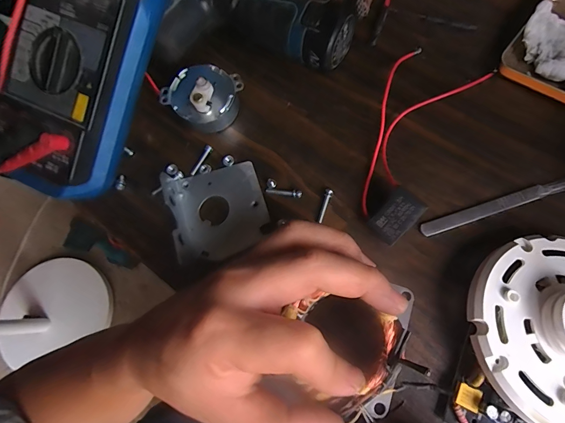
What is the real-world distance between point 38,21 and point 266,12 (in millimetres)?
154

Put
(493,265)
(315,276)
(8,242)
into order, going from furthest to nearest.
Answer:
(8,242)
(493,265)
(315,276)

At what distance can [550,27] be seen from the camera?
24.8 centimetres

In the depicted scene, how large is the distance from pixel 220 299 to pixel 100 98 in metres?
0.165

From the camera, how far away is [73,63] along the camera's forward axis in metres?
0.236

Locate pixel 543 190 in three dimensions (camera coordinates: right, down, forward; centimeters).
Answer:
(18.8, -1.5, 22.0)

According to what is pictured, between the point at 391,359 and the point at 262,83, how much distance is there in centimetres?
23.2

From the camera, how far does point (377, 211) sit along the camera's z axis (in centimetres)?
22.4

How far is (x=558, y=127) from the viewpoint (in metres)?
0.234

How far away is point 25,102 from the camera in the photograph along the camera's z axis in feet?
0.802

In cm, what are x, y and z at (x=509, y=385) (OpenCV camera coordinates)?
(12.5, 9.5, 17.1)

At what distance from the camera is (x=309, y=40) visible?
0.248 m

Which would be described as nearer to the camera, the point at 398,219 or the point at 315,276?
the point at 315,276

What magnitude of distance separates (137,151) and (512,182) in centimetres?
29.6

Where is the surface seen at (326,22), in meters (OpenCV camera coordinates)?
(0.034, -0.140, 0.240)

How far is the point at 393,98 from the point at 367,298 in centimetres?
17.3

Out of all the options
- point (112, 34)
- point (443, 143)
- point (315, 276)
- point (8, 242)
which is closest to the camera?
point (315, 276)

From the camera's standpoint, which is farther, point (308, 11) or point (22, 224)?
point (22, 224)

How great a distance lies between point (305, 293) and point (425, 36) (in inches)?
9.80

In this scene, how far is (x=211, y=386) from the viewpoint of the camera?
6.37 inches

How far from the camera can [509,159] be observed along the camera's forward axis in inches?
9.27

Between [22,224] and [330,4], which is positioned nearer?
[330,4]

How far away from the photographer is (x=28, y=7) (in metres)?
0.241
